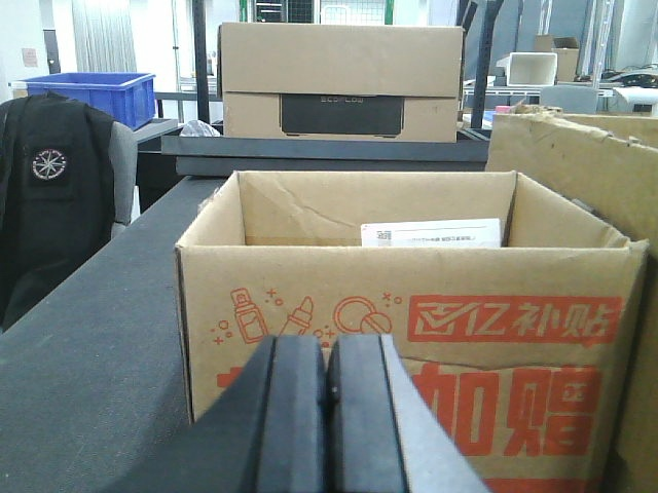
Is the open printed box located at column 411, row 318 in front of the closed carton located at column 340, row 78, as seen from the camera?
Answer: Yep.
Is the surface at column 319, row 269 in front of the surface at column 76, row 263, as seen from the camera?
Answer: Yep.
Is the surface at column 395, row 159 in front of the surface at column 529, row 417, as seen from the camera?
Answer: Nope.
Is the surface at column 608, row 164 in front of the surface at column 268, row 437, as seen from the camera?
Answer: Nope.
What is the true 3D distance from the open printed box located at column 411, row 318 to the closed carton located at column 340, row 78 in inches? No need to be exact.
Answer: About 32 inches.
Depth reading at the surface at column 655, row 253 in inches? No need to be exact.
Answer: About 9 inches.
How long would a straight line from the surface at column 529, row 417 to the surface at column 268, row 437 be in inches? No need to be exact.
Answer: About 8 inches.
